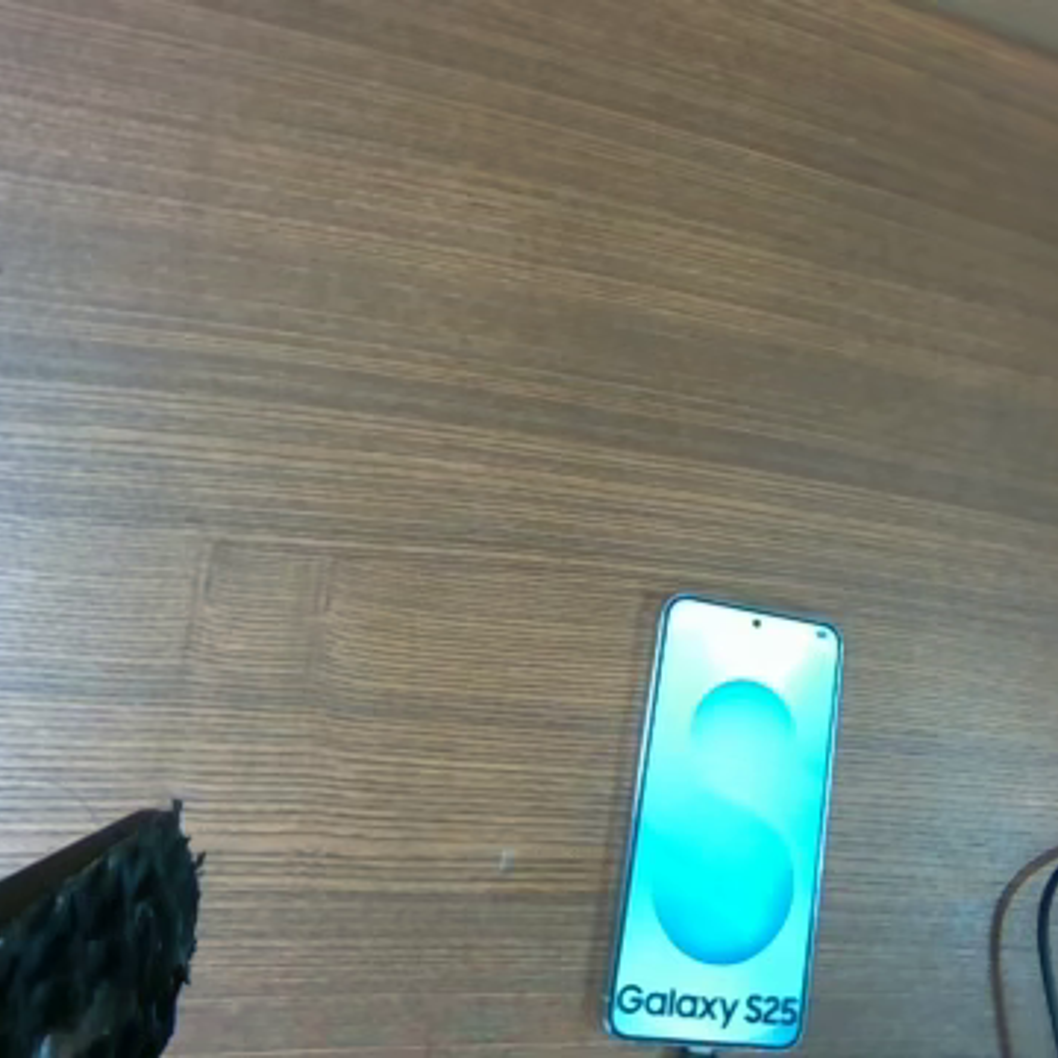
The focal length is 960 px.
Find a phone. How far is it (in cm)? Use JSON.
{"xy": [709, 980], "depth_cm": 31.4}
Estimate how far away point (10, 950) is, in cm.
6.8
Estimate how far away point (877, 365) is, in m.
0.393
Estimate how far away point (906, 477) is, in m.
0.387
